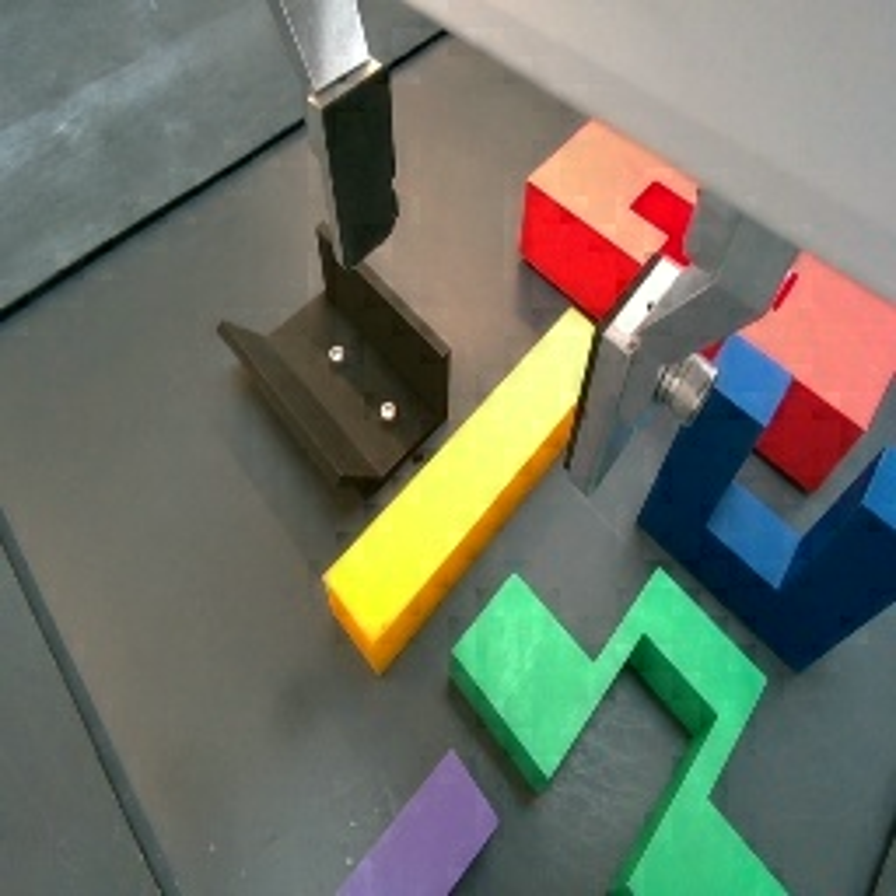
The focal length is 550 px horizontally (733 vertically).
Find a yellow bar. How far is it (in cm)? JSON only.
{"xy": [474, 484], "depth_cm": 28.9}
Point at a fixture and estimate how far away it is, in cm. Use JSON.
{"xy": [344, 379], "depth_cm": 35.8}
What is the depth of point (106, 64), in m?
0.41
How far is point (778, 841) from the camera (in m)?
0.25
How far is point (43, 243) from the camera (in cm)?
39.3
